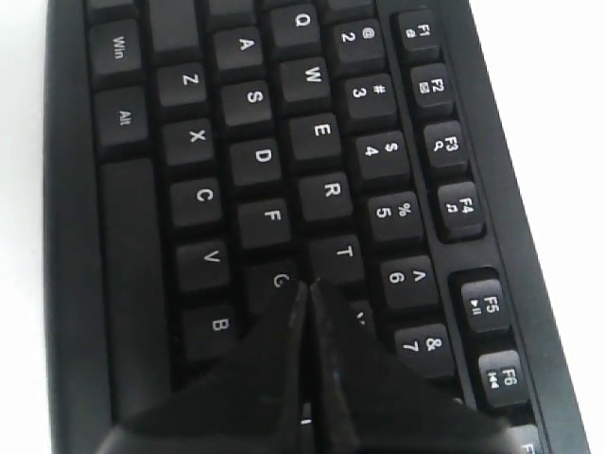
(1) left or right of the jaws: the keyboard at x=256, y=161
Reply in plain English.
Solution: Easy: left.
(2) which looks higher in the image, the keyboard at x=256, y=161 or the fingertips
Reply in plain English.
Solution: The keyboard at x=256, y=161 is higher in the image.
